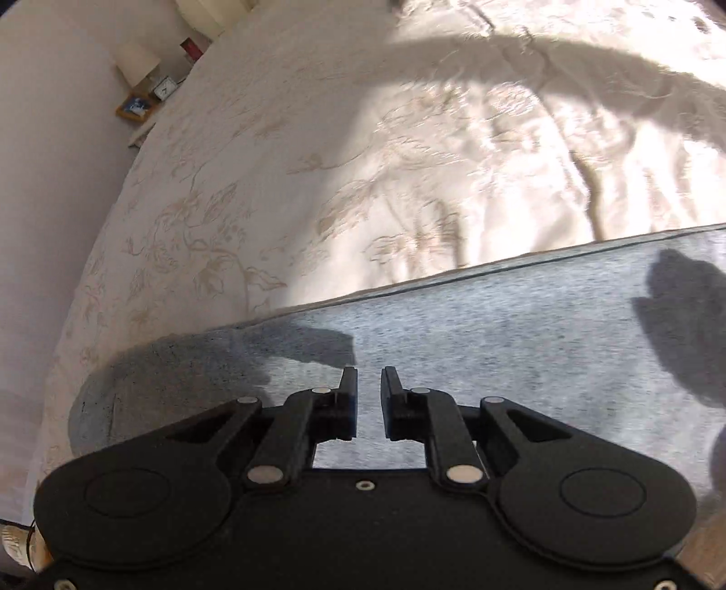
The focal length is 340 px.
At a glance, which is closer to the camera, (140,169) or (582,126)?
(582,126)

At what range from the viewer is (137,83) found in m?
1.18

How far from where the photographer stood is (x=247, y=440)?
0.08 meters

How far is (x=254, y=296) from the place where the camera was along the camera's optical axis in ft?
0.92

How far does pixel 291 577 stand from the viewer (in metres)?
0.04

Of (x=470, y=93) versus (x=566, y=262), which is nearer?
(x=566, y=262)

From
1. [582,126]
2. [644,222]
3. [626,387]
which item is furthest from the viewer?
[582,126]

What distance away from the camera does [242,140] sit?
42.5cm

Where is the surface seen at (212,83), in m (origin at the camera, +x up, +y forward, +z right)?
(0.583, 0.716, -0.424)

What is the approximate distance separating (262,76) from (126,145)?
1.36 metres

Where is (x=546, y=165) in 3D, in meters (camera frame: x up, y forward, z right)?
(0.101, 0.218, 0.137)

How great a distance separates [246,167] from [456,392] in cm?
35.3

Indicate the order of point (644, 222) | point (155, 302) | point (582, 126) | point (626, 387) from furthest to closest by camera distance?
1. point (155, 302)
2. point (582, 126)
3. point (644, 222)
4. point (626, 387)

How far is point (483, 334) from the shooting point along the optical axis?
0.618ft

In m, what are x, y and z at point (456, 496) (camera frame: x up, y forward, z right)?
(-0.037, 0.054, 0.017)

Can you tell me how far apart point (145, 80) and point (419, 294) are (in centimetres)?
197.9

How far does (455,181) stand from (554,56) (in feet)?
0.75

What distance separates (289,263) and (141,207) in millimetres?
424

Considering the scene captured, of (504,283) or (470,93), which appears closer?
(504,283)

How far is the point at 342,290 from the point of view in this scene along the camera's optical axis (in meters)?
0.24

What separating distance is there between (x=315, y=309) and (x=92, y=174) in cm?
166.5

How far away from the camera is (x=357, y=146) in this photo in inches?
12.06

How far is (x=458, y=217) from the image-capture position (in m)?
0.23
